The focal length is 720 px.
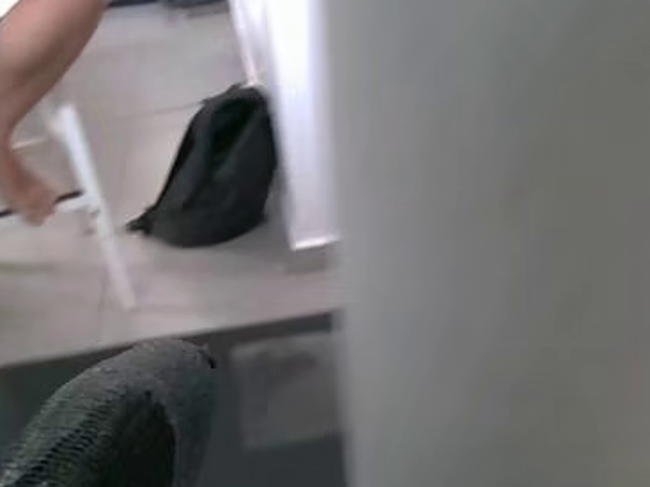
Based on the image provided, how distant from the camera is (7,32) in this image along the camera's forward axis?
3.321 ft

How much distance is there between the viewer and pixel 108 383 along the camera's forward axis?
75mm

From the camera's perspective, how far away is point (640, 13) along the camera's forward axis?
4.2 cm

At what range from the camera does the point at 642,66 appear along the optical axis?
43 millimetres

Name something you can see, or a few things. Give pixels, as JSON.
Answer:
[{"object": "dark bag", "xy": [220, 170]}]

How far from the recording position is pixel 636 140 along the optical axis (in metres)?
0.045

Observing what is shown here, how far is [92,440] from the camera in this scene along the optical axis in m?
0.069
